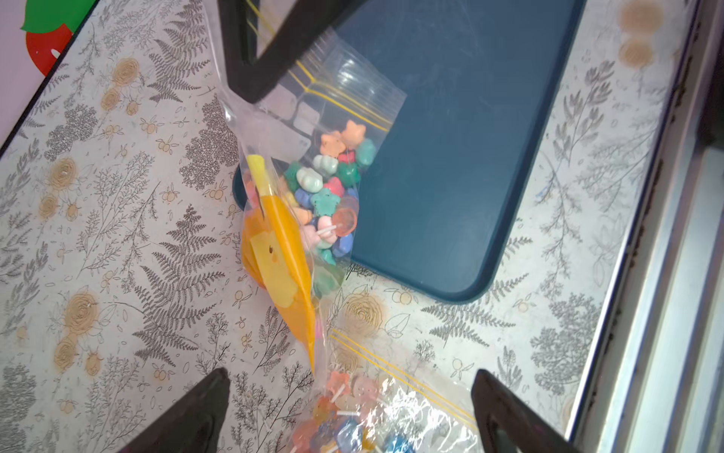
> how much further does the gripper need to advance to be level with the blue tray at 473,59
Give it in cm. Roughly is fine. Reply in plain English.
The gripper's remaining advance to be level with the blue tray at 473,59 is 24 cm.
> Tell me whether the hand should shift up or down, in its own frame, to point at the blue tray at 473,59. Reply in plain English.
To aim directly at the blue tray at 473,59, the end effector must shift, in its own frame, up.
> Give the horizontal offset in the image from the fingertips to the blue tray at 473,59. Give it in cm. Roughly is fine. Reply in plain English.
The lateral offset of the blue tray at 473,59 from the gripper fingertips is 12 cm right.
